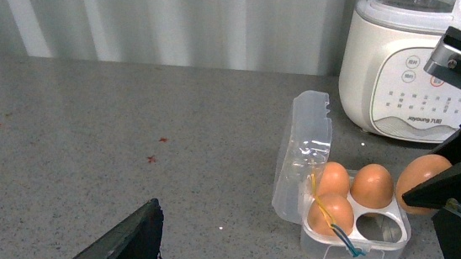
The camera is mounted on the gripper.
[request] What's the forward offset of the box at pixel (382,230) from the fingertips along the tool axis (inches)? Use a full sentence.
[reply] Counting only the direction the gripper points, the box is ahead of the jaw tips by 6.0 inches.
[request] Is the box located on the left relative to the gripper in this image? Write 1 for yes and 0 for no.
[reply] 0
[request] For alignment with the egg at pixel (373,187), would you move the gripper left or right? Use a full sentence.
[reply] The lateral correction needed for the egg at pixel (373,187) is to the right.
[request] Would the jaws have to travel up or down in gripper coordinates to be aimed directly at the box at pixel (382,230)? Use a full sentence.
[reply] For pointing at the box at pixel (382,230), the required vertical shift in the tool frame is down.
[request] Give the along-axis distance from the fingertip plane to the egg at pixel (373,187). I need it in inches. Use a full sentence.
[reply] The gripper's remaining advance to be level with the egg at pixel (373,187) is 7.1 inches.
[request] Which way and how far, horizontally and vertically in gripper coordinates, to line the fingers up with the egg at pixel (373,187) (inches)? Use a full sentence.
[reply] The in-plane displacement from the gripper axis to the egg at pixel (373,187) amounts to 3.6 inches to the right and 5.1 inches down.
